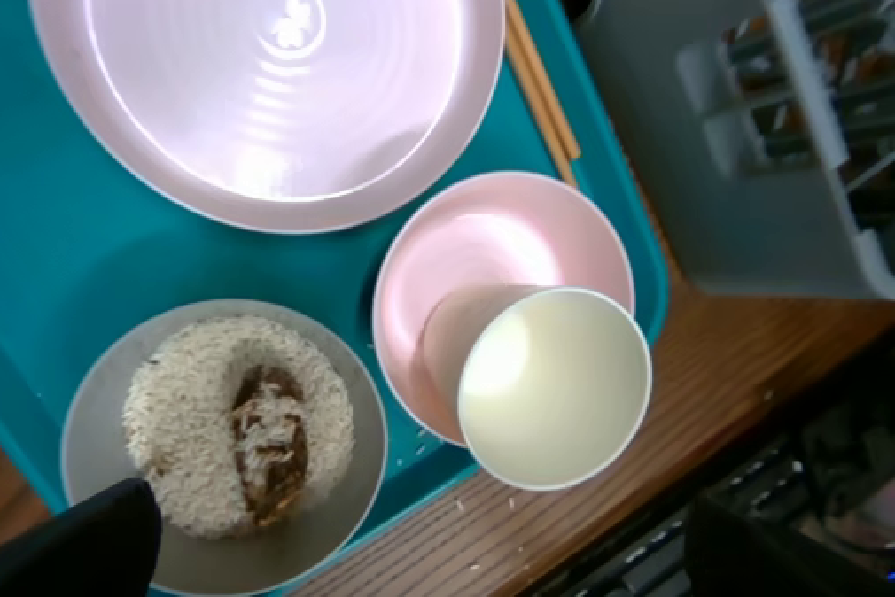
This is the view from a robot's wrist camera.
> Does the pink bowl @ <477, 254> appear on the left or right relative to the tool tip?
From what I can see, right.
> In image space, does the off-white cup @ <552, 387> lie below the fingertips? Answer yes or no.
No.
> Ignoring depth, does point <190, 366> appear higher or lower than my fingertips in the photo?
Point <190, 366> is higher in the photo.
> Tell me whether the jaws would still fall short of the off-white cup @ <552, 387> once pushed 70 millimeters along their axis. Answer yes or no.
yes
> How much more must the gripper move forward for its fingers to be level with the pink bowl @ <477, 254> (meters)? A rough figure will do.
Approx. 0.18 meters.
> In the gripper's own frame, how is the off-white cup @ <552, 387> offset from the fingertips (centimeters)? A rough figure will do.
It's 6 centimeters to the right, 7 centimeters down and 14 centimeters forward in the gripper's frame.
